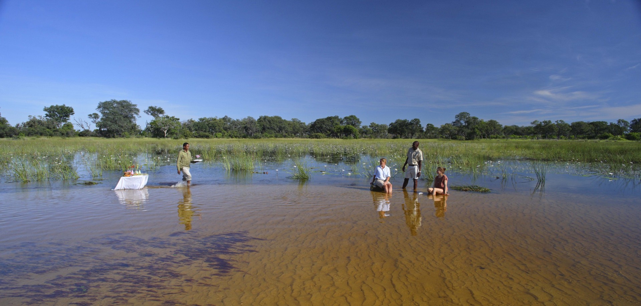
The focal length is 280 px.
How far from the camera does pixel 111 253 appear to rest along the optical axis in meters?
5.09

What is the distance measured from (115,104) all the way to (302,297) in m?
92.6

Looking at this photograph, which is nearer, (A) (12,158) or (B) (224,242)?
(B) (224,242)

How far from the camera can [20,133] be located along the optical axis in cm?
4631

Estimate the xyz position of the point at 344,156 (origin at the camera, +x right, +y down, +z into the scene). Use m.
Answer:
(2.23, 0.35, 25.55)

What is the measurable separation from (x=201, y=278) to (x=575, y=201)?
1155 centimetres

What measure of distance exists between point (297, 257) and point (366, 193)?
5.98m

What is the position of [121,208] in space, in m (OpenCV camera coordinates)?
(-5.72, 1.61, 7.99)

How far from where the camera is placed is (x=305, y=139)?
221 ft

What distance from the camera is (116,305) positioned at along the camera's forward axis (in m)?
3.60

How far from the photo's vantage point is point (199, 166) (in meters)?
18.3

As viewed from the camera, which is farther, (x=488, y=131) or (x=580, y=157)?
(x=488, y=131)

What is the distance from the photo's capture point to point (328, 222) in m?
7.02

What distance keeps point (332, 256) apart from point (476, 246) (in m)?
2.95

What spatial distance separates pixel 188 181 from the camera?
11.7 m

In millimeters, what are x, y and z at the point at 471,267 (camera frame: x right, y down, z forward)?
(2548, 1934, 4680)

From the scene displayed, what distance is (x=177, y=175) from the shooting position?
48.7 feet

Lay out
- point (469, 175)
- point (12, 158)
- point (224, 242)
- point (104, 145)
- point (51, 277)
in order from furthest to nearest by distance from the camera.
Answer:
1. point (104, 145)
2. point (12, 158)
3. point (469, 175)
4. point (224, 242)
5. point (51, 277)

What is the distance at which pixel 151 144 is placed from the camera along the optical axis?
40.4 meters

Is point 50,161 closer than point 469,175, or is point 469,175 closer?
point 469,175

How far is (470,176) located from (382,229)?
10382mm

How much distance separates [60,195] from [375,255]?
10.9 meters

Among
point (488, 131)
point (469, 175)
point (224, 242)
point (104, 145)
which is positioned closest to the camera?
point (224, 242)
